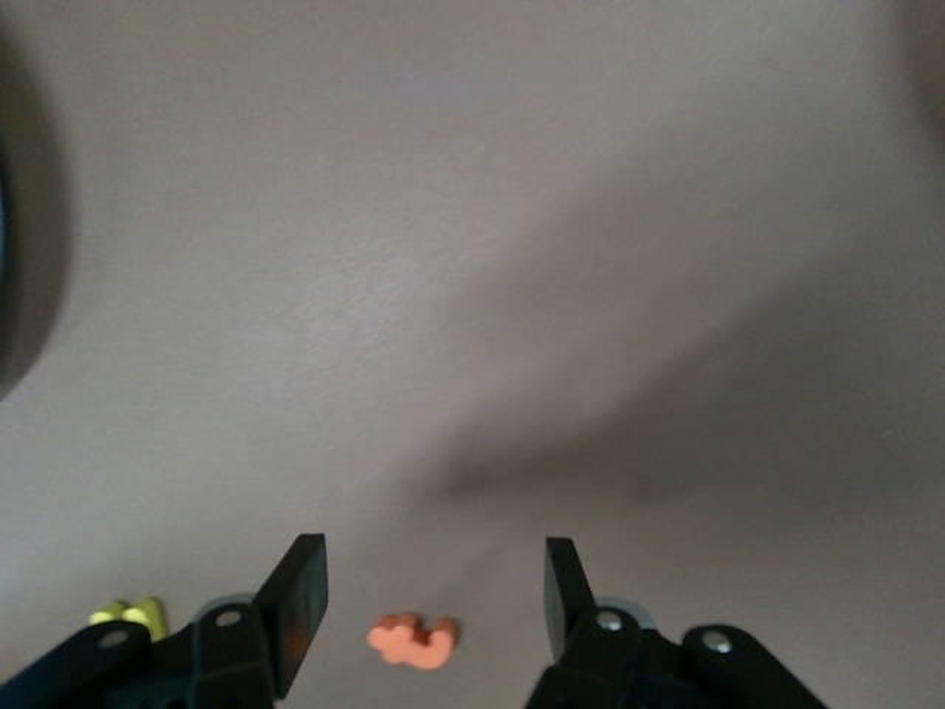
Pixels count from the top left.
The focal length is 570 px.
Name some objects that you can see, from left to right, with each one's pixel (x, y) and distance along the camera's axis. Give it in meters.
1. yellow foam piece: [148, 612], 0.228 m
2. orange foam piece: [399, 638], 0.211 m

